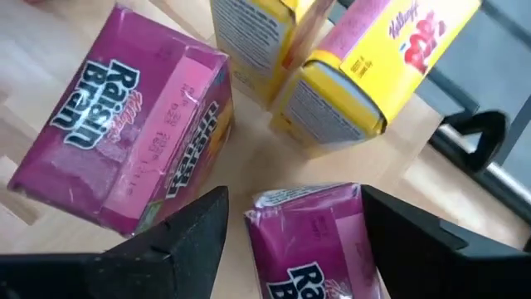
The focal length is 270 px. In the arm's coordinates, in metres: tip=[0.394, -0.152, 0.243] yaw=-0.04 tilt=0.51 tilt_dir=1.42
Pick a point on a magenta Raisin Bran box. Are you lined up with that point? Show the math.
Magenta Raisin Bran box: at (304, 220)
Where the gripper would land: (296, 195)
Error right in the image ≈ -0.001 m
Error up in the image ≈ -0.007 m
Image right, in the arm's axes = (cos(yaw), sin(yaw)) = (cos(-0.04), sin(-0.04)) = (0.999, -0.040)
Image up, in the arm's axes = (-sin(yaw), cos(yaw)) = (0.040, 0.999)
Move = error right · image right + error up · image up = -0.001 · (0.999, -0.040) + (-0.007) · (0.040, 0.999) = (-0.001, -0.007) m
Goal = tip + move = (0.394, -0.152) + (-0.001, -0.007) = (0.393, -0.159) m
Distance to move = √((-0.001)² + (-0.007)²) = 0.007 m
Lined up (within 0.02 m)? 0.007 < 0.02, so yes
